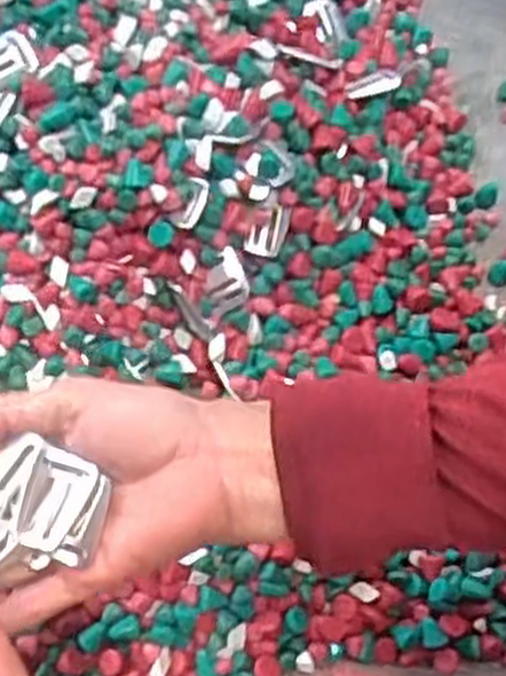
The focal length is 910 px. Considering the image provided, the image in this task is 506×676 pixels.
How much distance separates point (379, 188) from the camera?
0.587 m

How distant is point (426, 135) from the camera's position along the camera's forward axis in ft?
2.019

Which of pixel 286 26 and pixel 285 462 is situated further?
pixel 286 26

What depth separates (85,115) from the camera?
505mm

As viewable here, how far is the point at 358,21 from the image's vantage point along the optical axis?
627 mm

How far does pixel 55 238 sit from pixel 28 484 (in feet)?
0.608

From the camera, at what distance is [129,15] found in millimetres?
540

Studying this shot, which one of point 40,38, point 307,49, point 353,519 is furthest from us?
point 307,49

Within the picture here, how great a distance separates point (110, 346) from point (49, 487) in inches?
6.36

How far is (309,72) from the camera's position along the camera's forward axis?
57.9 cm

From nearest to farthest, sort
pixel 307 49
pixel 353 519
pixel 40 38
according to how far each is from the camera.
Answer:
pixel 353 519 < pixel 40 38 < pixel 307 49

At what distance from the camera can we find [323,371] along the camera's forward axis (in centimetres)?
52.1

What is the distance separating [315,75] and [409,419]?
304mm

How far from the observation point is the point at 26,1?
521 millimetres

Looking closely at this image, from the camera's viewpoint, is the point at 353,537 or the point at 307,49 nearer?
the point at 353,537

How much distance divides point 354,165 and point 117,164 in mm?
154

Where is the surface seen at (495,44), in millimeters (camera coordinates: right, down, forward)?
(157, -190, 647)

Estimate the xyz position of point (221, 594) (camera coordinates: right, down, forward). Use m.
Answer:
(-0.016, 0.135, 0.469)

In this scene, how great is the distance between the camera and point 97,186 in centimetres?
50.0

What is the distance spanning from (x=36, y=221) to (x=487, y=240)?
283 mm

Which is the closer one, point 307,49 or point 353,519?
point 353,519

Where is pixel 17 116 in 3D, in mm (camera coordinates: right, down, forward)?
(-126, -117, 497)

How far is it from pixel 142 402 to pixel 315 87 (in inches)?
11.43
